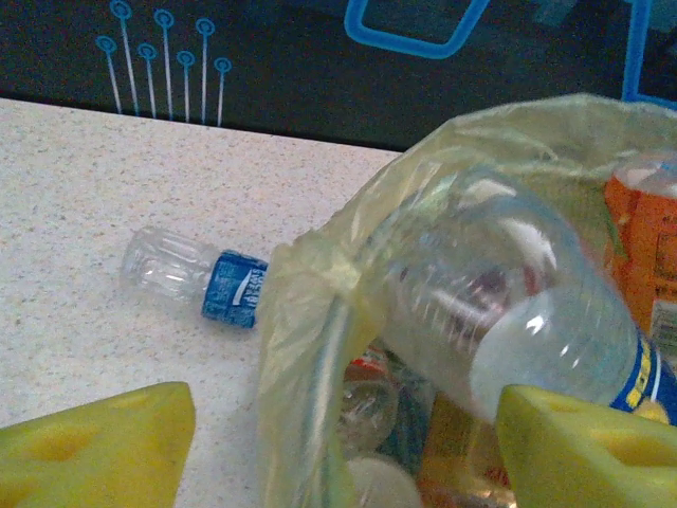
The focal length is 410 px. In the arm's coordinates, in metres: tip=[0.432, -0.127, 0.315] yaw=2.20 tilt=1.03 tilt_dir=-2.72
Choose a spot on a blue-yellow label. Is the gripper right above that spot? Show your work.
Blue-yellow label: at (641, 379)
Spot straight below the gripper: (320, 417)
Offset right in the picture: about 0.085 m
Offset up in the picture: about 0.010 m
Picture right, in the arm's axes = (cos(yaw), sin(yaw)) = (cos(2.20), sin(2.20)) = (-0.589, 0.808)
Picture up, in the arm's axes = (-sin(yaw), cos(yaw)) = (-0.808, -0.589)
Move = offset right * picture right + offset up * picture up = 0.085 * (-0.589, 0.808) + 0.010 * (-0.808, -0.589) = (-0.058, 0.063) m
Target = tip + move = (0.432, -0.127) + (-0.058, 0.063) = (0.374, -0.064) m
Length of the move = sqrt((-0.058)^2 + 0.063^2) = 0.086 m
Lined up (within 0.02 m)? 0.086 >= 0.02, so no
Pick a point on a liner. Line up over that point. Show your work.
Liner: at (318, 307)
Spot straight below the gripper: (320, 417)
Offset right in the picture: about -0.001 m
Offset up in the picture: about 0.033 m
Picture right, in the arm's axes = (cos(yaw), sin(yaw)) = (cos(2.20), sin(2.20)) = (-0.589, 0.808)
Picture up, in the arm's axes = (-sin(yaw), cos(yaw)) = (-0.808, -0.589)
Move = offset right * picture right + offset up * picture up = -0.001 * (-0.589, 0.808) + 0.033 * (-0.808, -0.589) = (-0.026, -0.020) m
Target = tip + move = (0.432, -0.127) + (-0.026, -0.020) = (0.406, -0.147) m
Length of the move = sqrt((-0.026)^2 + (-0.020)^2) = 0.033 m
Lined up to begin with (within 0.02 m)? 0.033 >= 0.02, so no
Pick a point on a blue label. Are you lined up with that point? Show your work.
Blue label: at (234, 289)
Spot straight below the gripper: (320, 417)
Offset right in the picture: about -0.019 m
Offset up in the picture: about 0.132 m
Picture right, in the arm's axes = (cos(yaw), sin(yaw)) = (cos(2.20), sin(2.20)) = (-0.589, 0.808)
Picture up, in the arm's axes = (-sin(yaw), cos(yaw)) = (-0.808, -0.589)
Move = offset right * picture right + offset up * picture up = -0.019 * (-0.589, 0.808) + 0.132 * (-0.808, -0.589) = (-0.095, -0.093) m
Target = tip + move = (0.432, -0.127) + (-0.095, -0.093) = (0.337, -0.220) m
Length of the move = sqrt((-0.095)^2 + (-0.093)^2) = 0.133 m
Lined up (within 0.02 m)? 0.133 >= 0.02, so no
